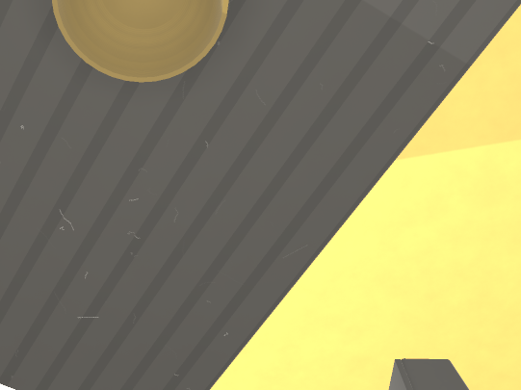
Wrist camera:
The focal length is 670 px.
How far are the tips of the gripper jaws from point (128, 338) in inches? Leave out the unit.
17.4
